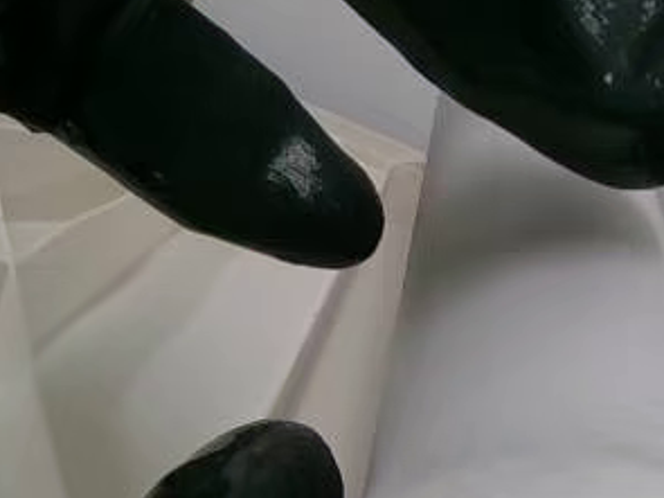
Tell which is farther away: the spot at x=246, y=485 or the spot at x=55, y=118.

The spot at x=55, y=118.

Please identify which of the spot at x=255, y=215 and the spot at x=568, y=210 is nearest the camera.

The spot at x=568, y=210.

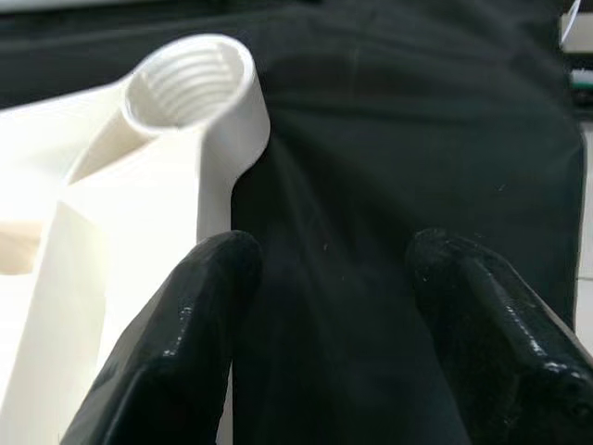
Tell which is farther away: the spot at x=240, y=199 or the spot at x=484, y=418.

The spot at x=240, y=199.

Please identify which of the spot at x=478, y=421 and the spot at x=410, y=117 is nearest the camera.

The spot at x=478, y=421.

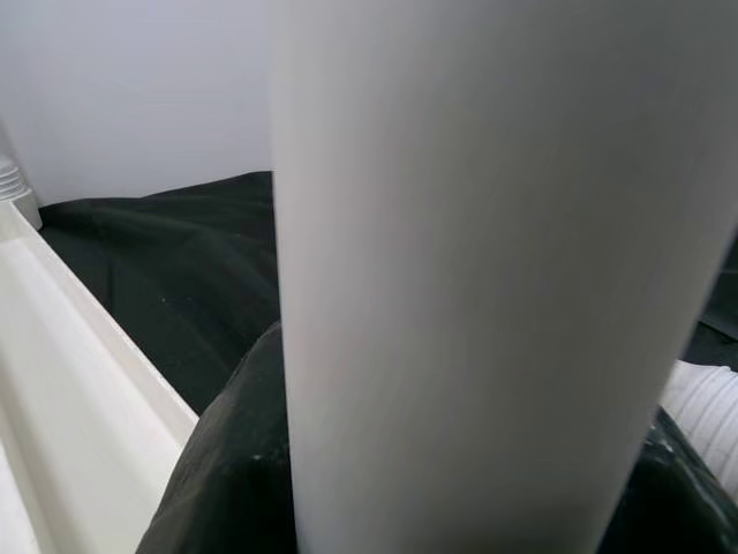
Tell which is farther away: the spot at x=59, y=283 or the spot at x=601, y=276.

The spot at x=59, y=283.

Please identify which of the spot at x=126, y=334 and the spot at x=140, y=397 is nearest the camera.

The spot at x=140, y=397.

